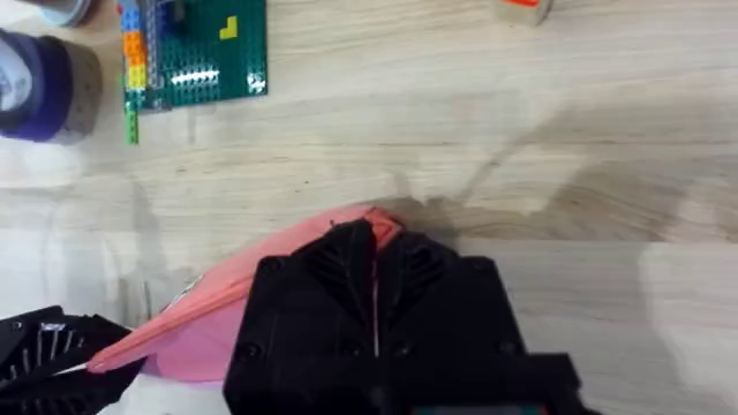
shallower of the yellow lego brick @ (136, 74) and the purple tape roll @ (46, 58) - the yellow lego brick
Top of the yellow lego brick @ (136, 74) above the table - 6.0 cm
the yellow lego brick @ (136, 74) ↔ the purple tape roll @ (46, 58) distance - 13.8 cm
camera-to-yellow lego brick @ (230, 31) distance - 34.5 cm
